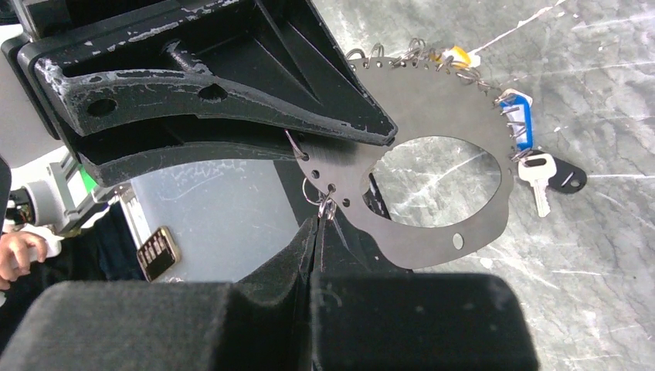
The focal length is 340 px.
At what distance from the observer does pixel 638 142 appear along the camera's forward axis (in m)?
0.227

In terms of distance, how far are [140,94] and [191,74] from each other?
1.6 centimetres

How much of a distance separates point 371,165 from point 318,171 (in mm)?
26

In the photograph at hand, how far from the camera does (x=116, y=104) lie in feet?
0.327

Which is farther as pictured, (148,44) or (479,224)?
(479,224)

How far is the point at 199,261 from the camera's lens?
56.2 cm

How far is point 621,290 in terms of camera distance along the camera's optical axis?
0.809 feet

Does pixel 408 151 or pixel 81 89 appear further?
pixel 408 151

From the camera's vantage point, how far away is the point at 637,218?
23.4 cm

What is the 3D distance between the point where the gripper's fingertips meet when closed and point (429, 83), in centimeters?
9.7

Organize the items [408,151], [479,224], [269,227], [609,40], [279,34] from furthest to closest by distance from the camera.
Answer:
[269,227] → [408,151] → [609,40] → [479,224] → [279,34]

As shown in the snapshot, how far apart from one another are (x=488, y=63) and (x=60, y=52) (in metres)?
0.277

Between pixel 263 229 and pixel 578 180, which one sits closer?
pixel 578 180

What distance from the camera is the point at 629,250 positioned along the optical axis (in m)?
0.240

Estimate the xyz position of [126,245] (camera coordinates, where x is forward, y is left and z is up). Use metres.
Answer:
(0.891, 0.555, -0.164)

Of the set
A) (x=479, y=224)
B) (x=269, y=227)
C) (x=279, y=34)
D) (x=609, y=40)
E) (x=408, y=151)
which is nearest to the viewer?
(x=279, y=34)

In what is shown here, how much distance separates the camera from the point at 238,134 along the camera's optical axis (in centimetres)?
14.9

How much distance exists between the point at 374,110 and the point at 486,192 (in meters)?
0.184

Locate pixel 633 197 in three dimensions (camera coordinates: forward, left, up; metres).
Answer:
(0.234, -0.212, -0.010)

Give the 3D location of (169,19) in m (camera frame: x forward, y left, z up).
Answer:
(0.106, 0.052, 0.052)

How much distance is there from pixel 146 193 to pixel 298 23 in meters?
0.595

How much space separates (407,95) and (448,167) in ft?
0.481

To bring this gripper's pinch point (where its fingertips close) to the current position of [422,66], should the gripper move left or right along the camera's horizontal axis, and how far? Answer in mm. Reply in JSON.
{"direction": "right", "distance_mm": 52}

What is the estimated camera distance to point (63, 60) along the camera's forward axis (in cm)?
8.7

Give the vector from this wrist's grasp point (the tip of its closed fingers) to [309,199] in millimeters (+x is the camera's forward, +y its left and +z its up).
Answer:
(249, 23, 0)

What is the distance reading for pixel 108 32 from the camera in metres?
0.096

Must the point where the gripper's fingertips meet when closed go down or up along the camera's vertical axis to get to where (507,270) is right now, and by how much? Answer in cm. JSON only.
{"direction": "down", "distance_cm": 5.6}
